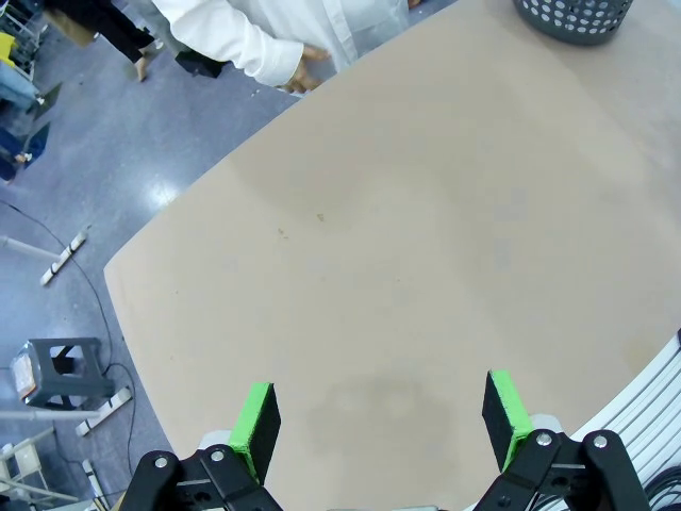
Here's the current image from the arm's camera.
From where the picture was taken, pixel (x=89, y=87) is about 2246 millimeters away.
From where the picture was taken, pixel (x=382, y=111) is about 507 millimeters away.
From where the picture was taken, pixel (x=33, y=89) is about 2391 millimeters away.
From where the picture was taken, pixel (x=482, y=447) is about 376 millimeters away.
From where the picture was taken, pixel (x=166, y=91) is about 1941 millimeters away.
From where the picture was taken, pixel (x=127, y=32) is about 1764 millimeters away.
